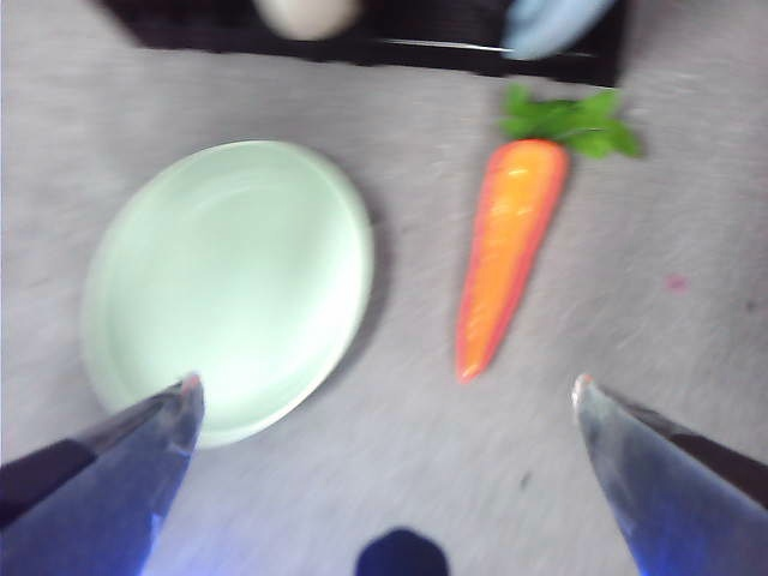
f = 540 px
Before grasping the carrot, does the gripper need to go left?

no

How far would the fingers have to move in a straight line to touch the green plate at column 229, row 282 in cm? Round it.

26

how far do the fingers have to go forward to get to the carrot
Use cm. Round it.

17

